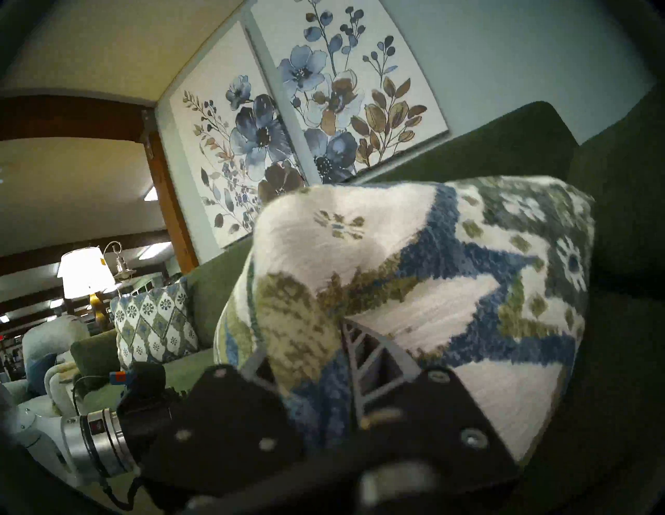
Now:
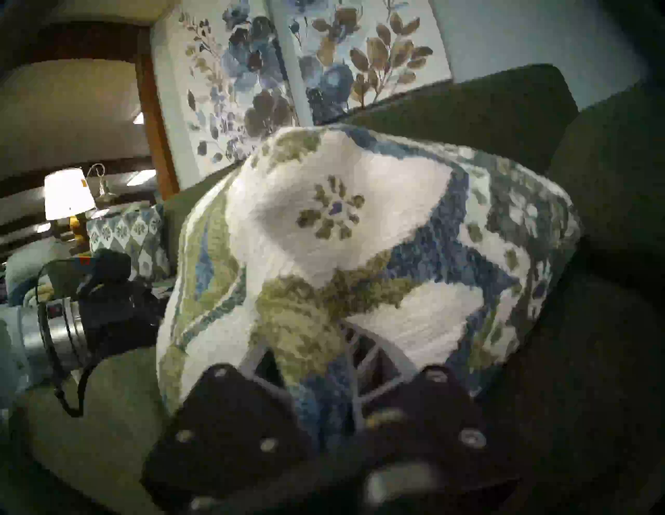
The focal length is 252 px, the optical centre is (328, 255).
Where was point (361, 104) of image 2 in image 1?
[367, 165]
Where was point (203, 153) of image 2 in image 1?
[220, 225]
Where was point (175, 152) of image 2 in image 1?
[191, 226]
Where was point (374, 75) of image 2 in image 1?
[376, 138]
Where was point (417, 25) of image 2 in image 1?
[409, 86]
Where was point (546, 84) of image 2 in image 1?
[540, 119]
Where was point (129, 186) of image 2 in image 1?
[141, 259]
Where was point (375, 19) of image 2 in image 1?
[369, 86]
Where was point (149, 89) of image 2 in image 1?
[161, 168]
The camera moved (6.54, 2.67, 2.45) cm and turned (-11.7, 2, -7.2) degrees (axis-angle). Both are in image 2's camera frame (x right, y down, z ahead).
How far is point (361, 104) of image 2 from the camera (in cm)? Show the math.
Same point in image 1: (367, 165)
Lens distortion: too large to triangulate
Depth by eye ≈ 101.0 cm
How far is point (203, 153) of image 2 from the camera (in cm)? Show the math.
Same point in image 1: (220, 225)
Lens distortion: small
Corrected for the turn = (220, 225) rotated by (11.7, -2, 7.2) degrees = (212, 155)
Disparity in x = 212 - 203 = 9 px, too small to triangulate
Depth by eye ≈ 151.6 cm
